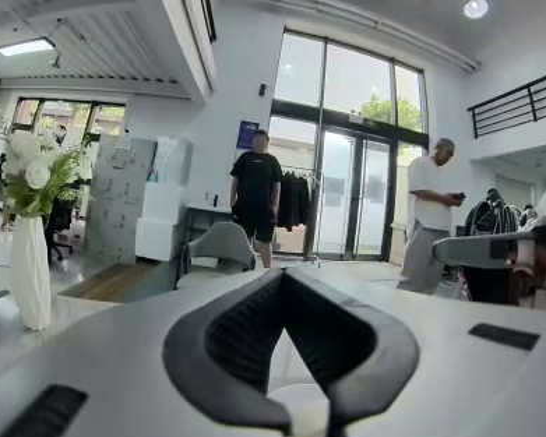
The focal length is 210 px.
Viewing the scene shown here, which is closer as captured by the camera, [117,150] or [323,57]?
[117,150]

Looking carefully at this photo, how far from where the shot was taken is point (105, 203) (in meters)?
2.476

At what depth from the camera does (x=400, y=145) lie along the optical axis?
144.49 inches

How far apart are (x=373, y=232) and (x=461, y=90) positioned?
4346 mm

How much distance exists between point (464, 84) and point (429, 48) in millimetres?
1631

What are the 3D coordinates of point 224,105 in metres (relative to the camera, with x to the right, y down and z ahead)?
(-0.784, -1.730, 2.923)

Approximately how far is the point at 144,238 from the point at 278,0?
4486 mm

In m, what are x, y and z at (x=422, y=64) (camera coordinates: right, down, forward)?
(3.498, -3.344, 3.364)

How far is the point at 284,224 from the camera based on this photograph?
2.969 meters

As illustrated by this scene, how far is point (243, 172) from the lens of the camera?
2.403 m

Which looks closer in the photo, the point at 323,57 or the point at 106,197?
the point at 106,197

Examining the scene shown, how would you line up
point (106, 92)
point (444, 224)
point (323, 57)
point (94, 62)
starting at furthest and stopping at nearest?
point (323, 57) → point (106, 92) → point (94, 62) → point (444, 224)

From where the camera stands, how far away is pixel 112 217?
8.236 feet

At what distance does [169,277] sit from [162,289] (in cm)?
32.5

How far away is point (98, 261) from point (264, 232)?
90.97 inches

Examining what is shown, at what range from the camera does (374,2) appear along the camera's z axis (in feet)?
8.687

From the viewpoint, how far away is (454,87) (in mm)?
3468

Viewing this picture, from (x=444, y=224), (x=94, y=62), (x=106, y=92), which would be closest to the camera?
(x=444, y=224)

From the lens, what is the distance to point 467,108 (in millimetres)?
3568

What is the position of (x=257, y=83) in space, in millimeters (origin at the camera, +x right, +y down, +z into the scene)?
(-267, -2175, 2952)

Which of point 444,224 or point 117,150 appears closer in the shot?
point 444,224

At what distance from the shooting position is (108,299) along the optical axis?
65.81 inches

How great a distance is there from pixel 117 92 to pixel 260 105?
250.2cm
